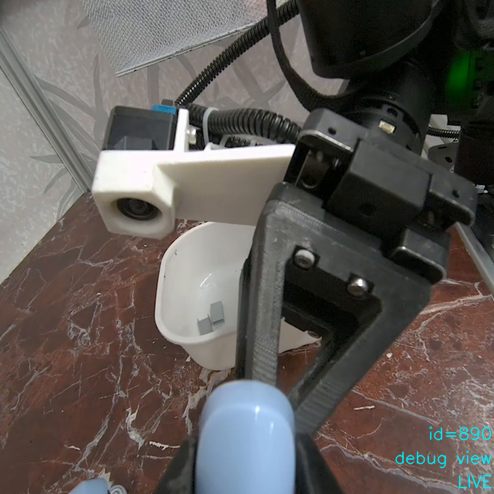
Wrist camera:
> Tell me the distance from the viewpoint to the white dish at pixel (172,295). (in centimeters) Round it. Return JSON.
{"estimate_cm": 33}
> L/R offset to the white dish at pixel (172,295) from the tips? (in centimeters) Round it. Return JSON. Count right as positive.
{"right_cm": -8}
